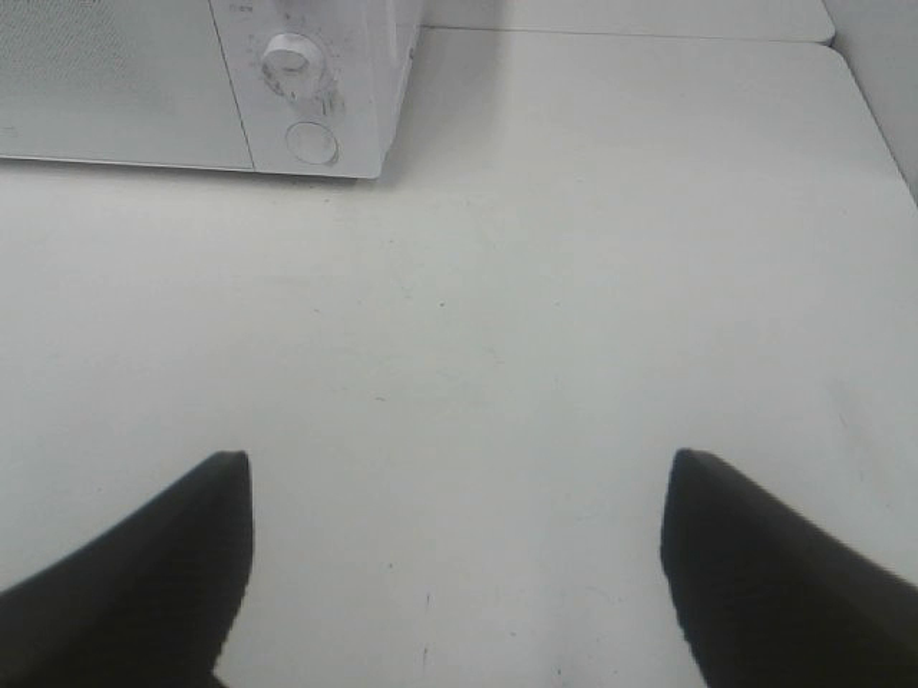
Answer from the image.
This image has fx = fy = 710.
Is the microwave at (284, 86) left or right of the gripper, and by how much, in centimeters? A rough figure will do. Answer in JSON. Count right as positive.
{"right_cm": -10}
Report the microwave at (284, 86)'s offset above or below the gripper's aim line in the end effector's frame. Give it in centimeters. A rough figure will do. Answer in JSON. Use signs: + is down.
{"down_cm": -5}
How much more forward travel do the fingers need to be level with the microwave at (284, 86), in centimeters? A rough figure will do. Answer in JSON.
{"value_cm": 37}
